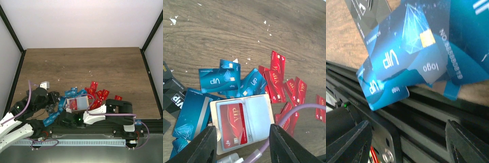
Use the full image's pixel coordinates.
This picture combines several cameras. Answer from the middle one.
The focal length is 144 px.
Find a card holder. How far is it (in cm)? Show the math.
Position in the image: (259, 113)
Endpoints: (238, 98), (247, 144)
Span in pixels = √((247 − 238)² + (144 − 98)²) = 47 px
Real span ≈ 10.2 cm
Depth = focal length × real span / span in pixels = 144 × 10.2 / 47 = 31.3 cm
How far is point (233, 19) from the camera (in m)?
0.395
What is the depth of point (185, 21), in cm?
32.0
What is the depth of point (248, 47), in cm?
39.4
